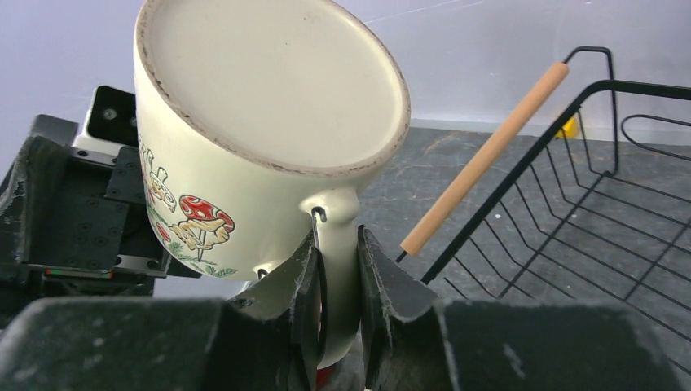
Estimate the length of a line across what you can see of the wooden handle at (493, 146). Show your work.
Actual span ≈ 24.7 cm
Endpoints: (406, 251), (563, 63)
Span in pixels = √((563 − 406)² + (251 − 63)²) = 245 px
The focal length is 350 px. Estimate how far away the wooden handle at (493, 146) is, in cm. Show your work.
Distance from the camera = focal length × actual span ÷ span in pixels = 350 × 24.7 ÷ 245 = 35.3 cm
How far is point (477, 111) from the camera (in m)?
0.64
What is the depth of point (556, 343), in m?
0.03
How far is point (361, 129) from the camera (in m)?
0.13
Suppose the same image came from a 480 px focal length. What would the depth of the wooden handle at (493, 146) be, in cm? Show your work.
Distance from the camera = focal length × actual span ÷ span in pixels = 480 × 24.7 ÷ 245 = 48.4 cm
